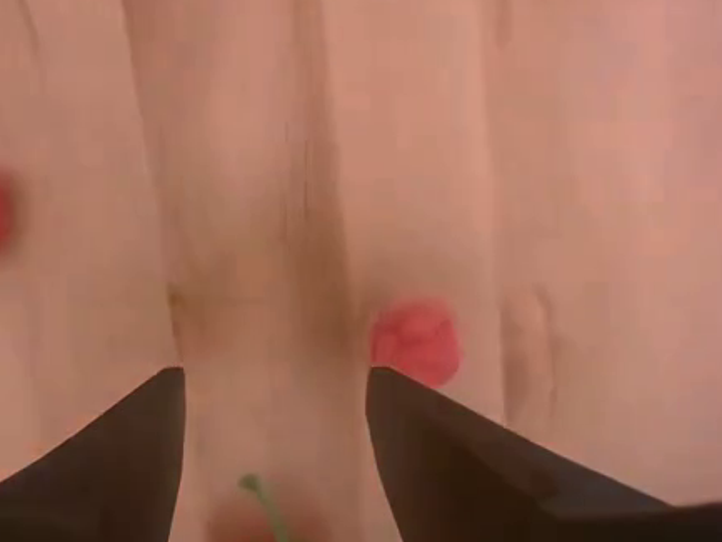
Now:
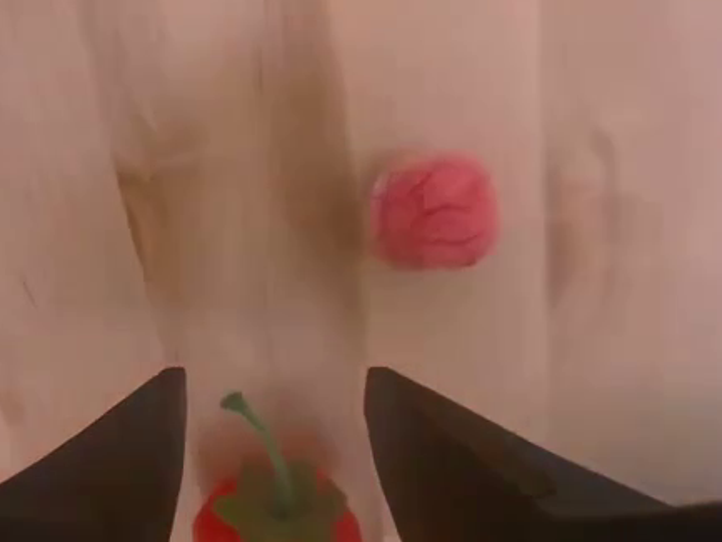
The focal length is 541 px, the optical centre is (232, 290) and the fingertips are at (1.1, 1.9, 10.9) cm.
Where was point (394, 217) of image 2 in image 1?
[384, 343]
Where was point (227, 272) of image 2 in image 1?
[249, 375]
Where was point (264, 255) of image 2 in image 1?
[280, 365]
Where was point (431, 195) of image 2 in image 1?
[413, 331]
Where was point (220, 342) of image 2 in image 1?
[240, 430]
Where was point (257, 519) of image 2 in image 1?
out of view
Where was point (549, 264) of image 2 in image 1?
[507, 387]
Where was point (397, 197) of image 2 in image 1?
[387, 330]
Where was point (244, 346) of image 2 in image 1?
[259, 435]
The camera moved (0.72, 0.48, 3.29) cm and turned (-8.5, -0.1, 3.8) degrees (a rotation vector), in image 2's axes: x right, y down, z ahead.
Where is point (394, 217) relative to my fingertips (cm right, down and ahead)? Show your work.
Match in image 1: (384, 343)
Lens distortion: small
Without the rotation = (384, 343) rotated by (8.5, 0.1, -3.8) degrees = (385, 252)
Disparity in y = 252 − 217 = 35 px
Pixels from centre = 252 − 290 = -38 px
Depth = (focal length × move down − pixels from centre × move ahead) / disparity = (541 × 0.48 − (-38) × 3.29) / 35 = (259.68 − (-125.02)) / 35 = 384.7 / 35 = 11.0 cm
Right of the camera = (x − centre x) × depth / focal length = (394 − 232) × 11.0 / 541 = 3.3 cm
Down from the camera = (y − centre y) × depth / focal length = (217 − 290) × 11.0 / 541 = -1.5 cm
From the fingertips = (right, down, depth) − fingertips = (3.3, -1.5, 11.0) − (1.1, 1.9, 10.9) = (2.2, -3.4, 0.1) cm
Between the fingers? no
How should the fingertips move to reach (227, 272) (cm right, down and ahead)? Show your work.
Match in image 1: (249, 375)
Lens distortion: small
Without the rotation = (249, 375) rotated by (8.5, 0.1, -3.8) degrees = (253, 293)
Disparity in x = 253 − 227 = 26 px
Pixels from centre = 253 − 232 = 21 px
Depth = (focal length × move right − pixels from centre × move ahead) / disparity = (541 × 0.72 − 21 × 3.29) / 26 = (389.52 − 69.09) / 26 = 320.43 / 26 = 12.3 cm
Right of the camera = (x − centre x) × depth / focal length = (227 − 232) × 12.3 / 541 = -0.1 cm
Down from the camera = (y − centre y) × depth / focal length = (272 − 290) × 12.3 / 541 = -0.4 cm
From the fingertips = (right, down, depth) − fingertips = (-0.1, -0.4, 12.3) − (1.1, 1.9, 10.9) = (-1.2, -2.3, 1.4) cm
Between the fingers? no
